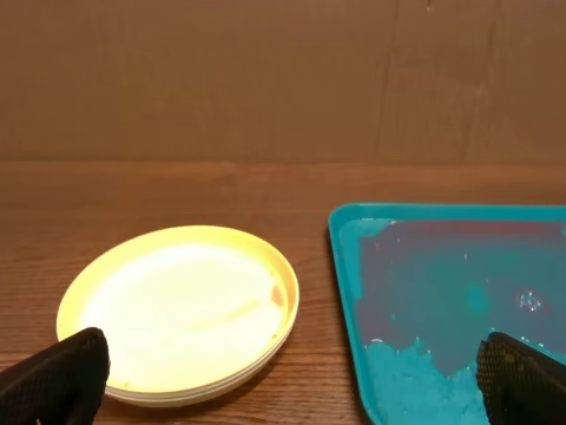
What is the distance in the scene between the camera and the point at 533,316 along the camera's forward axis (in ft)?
1.059

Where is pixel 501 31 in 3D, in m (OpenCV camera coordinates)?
(0.311, -0.257, 0.529)

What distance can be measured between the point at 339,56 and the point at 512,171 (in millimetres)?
328

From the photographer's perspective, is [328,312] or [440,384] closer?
[440,384]

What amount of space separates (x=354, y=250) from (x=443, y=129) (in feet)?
1.031

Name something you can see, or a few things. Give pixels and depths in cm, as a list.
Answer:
- cardboard wall (294, 71): 55.5 cm
- tray (343, 272): 37.1 cm
- plates (182, 308): 32.3 cm

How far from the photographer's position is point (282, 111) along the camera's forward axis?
584mm

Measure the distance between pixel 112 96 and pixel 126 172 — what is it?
11.5 cm

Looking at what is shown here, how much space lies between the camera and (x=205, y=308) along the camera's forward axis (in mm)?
323

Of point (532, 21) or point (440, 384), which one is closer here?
point (440, 384)

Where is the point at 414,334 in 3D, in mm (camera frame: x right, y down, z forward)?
(107, 100, 308)

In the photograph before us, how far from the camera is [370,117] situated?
23.14 inches

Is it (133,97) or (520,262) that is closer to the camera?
(520,262)

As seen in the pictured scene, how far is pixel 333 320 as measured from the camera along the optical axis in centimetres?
32.3

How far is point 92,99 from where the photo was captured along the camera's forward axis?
575 millimetres

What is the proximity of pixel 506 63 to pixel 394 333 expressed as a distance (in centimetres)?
46.5

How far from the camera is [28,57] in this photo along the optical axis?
1.795ft

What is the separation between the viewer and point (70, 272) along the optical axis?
376mm
